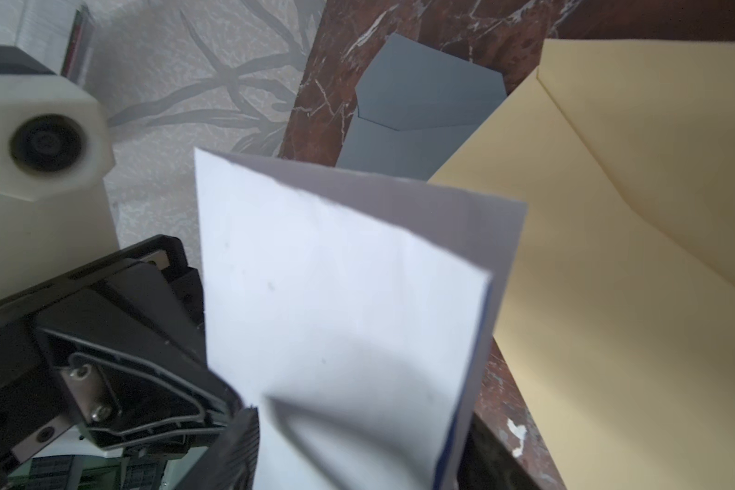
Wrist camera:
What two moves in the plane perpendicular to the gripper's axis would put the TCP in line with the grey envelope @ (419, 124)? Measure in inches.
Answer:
right: 2.3, up: 2.0
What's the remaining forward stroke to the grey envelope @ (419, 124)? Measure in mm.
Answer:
246
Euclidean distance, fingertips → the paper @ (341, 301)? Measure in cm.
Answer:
4.9
